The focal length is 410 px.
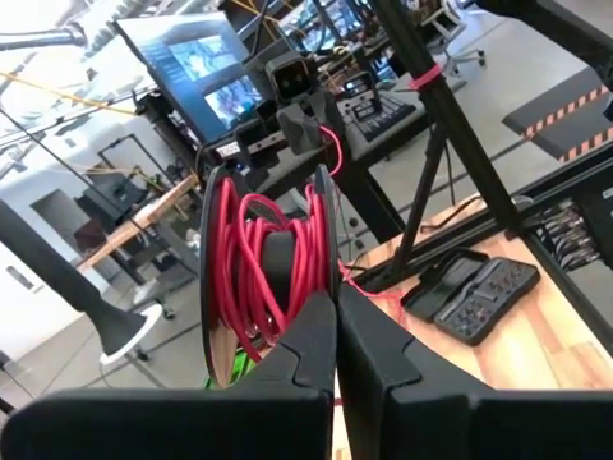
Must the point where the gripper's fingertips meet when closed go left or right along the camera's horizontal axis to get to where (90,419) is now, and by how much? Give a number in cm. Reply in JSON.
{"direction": "left", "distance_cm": 2.7}

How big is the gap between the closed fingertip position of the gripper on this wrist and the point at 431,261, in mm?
756

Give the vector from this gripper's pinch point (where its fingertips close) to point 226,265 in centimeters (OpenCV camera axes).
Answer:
(-3.2, -1.0, 1.3)

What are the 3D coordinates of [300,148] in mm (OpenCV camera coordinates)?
(-7, -100, 514)

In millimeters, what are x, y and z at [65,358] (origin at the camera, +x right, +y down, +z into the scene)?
(-2608, 1389, 4389)

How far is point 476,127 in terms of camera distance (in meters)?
3.19

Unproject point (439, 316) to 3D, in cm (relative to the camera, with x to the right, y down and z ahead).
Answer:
(21.7, 14.1, 67.7)

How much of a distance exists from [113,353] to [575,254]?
2078mm

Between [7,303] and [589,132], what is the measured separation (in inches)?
223.27

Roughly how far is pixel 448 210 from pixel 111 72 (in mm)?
5132

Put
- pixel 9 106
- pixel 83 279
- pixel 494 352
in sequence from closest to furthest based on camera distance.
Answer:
1. pixel 494 352
2. pixel 83 279
3. pixel 9 106

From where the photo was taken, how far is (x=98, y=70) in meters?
4.87

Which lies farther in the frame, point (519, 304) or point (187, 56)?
point (187, 56)

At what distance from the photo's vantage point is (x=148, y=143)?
466.6cm

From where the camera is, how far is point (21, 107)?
15.286ft

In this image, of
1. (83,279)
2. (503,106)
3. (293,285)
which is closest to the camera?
(293,285)

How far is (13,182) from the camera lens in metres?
4.46

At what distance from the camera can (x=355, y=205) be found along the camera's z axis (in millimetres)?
1283

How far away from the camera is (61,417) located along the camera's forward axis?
0.112 ft

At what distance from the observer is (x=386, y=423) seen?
6.4 cm

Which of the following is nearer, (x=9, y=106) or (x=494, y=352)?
(x=494, y=352)

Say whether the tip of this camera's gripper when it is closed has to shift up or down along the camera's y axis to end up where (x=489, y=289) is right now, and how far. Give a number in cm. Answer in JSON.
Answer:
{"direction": "down", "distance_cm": 7.3}

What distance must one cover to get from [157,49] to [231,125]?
0.29 metres

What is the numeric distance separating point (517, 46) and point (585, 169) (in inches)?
160.29

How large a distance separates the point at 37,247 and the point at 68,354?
10.267 ft

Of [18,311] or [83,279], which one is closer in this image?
[83,279]

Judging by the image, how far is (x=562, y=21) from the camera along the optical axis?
0.65 metres
